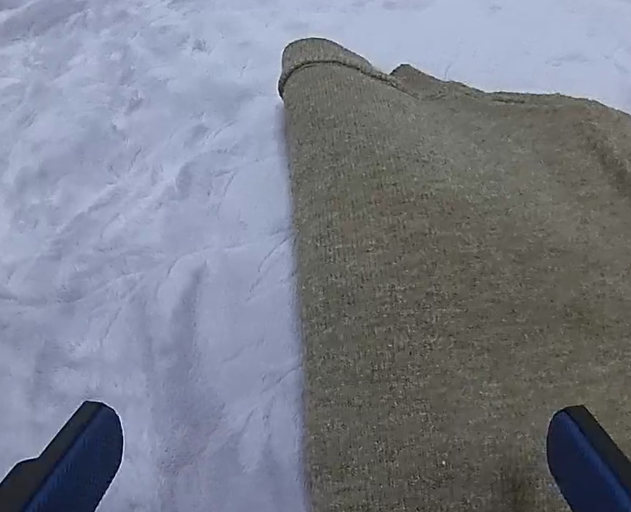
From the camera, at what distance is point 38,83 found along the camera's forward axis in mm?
307

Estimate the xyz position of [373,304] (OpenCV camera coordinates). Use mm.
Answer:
(18, 16, 162)

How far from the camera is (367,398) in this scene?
0.148 m

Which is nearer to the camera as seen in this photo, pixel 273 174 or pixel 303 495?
pixel 303 495

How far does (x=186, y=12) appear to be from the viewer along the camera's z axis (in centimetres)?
34.4

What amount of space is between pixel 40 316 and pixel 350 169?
0.500ft

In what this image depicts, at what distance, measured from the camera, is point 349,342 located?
158mm

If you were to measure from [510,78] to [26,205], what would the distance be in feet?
0.989

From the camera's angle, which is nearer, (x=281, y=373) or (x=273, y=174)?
(x=281, y=373)

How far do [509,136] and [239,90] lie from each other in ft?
0.532

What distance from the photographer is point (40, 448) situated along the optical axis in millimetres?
177

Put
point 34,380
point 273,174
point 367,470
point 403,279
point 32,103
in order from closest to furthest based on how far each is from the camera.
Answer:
point 367,470
point 403,279
point 34,380
point 273,174
point 32,103

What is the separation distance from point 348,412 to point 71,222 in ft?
0.573

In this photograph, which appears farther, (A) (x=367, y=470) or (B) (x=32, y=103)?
(B) (x=32, y=103)

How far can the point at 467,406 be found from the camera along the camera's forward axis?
5.67 inches

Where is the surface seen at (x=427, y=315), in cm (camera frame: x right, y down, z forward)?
(3.5, 1.9, 15.8)

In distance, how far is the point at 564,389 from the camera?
15.0 cm

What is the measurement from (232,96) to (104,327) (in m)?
0.158

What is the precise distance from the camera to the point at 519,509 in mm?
129

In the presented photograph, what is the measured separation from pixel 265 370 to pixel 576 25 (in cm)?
35.2

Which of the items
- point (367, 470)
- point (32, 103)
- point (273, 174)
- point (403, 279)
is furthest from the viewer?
point (32, 103)

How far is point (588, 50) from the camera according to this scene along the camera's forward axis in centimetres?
32.4

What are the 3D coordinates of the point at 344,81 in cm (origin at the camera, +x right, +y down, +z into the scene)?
(1.3, -8.0, 22.6)
